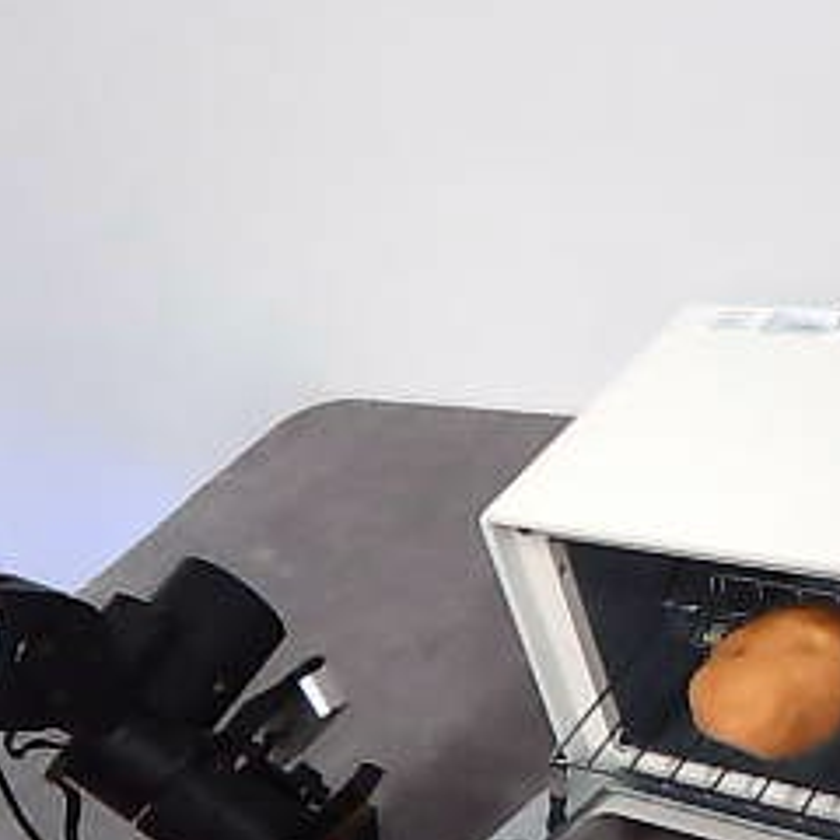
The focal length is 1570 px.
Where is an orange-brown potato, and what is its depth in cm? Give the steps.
Pixel: (778, 687)
Edges: (731, 630), (835, 733)
Size in pixels = √((835 - 731)² + (733 - 630)²) = 146 px
Real size ≈ 6.7 cm
Distance = focal length × real size / size in pixels = 1570 × 6.7 / 146 = 72.0 cm
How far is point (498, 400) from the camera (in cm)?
126.5
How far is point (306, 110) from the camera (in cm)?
117.4
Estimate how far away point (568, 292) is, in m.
1.156
